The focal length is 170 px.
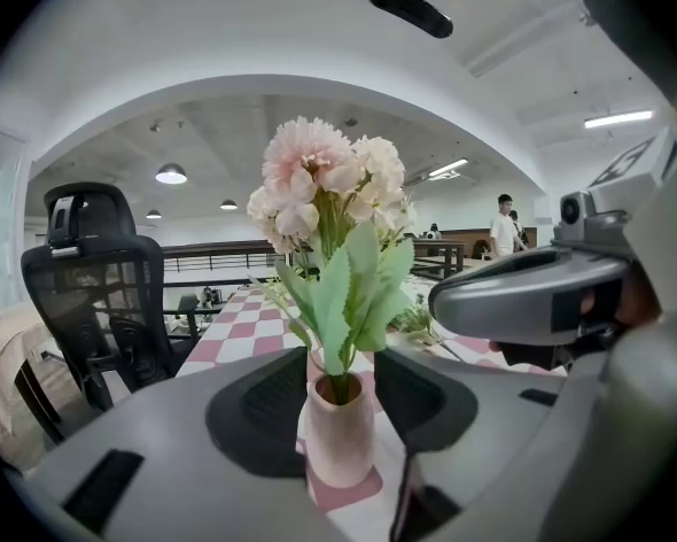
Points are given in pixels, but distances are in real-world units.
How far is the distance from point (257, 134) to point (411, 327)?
4.06m

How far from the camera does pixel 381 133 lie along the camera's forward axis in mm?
2854

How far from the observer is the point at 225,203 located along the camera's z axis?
3652 mm

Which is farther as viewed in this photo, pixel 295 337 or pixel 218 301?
pixel 218 301

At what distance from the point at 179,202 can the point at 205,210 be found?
87.5 cm

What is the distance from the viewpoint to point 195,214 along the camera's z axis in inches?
159.90

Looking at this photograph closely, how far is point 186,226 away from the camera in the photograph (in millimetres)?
4034

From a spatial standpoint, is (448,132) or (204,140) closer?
(448,132)

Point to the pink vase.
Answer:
(339, 436)

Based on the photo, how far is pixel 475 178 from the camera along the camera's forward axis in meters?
3.68

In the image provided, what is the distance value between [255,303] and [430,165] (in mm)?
5488

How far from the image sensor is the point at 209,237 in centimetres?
438.5

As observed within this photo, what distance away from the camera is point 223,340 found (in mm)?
338

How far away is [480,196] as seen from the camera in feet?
12.53

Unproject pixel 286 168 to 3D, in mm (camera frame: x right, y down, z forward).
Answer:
(-31, -61, 92)

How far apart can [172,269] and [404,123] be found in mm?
6823

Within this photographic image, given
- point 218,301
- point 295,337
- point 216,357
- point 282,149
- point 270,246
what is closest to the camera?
point 282,149

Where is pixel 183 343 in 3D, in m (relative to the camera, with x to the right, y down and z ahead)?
(-0.858, 0.413, 0.735)
